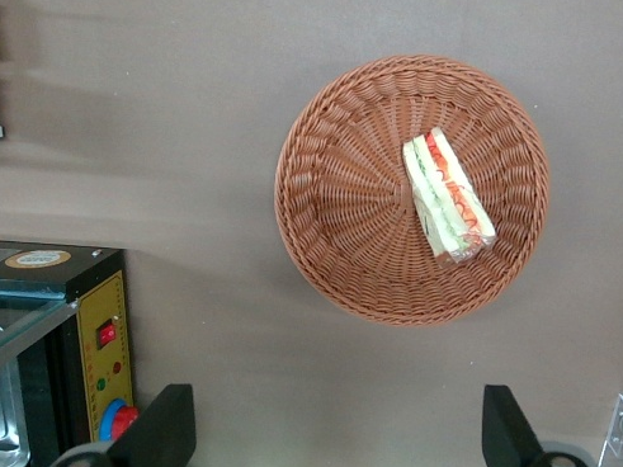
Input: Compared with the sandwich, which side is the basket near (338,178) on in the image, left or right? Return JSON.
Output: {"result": "left"}
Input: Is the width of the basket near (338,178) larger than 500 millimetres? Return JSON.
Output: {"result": false}
